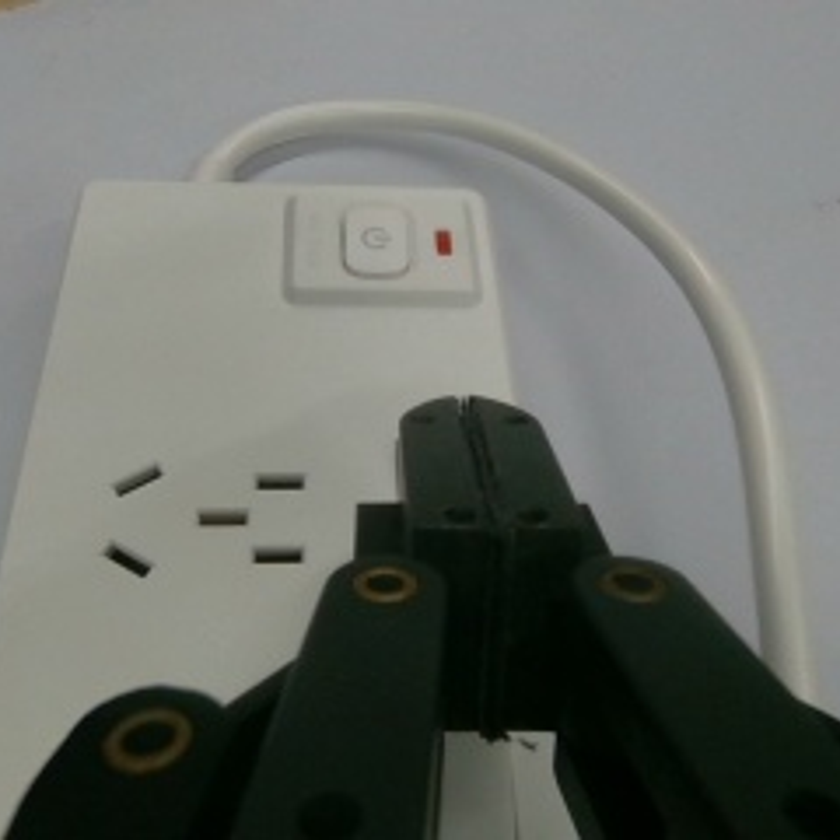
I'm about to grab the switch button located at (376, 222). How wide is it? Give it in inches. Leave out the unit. 0.5
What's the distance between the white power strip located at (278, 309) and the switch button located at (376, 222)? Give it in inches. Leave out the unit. 1.1
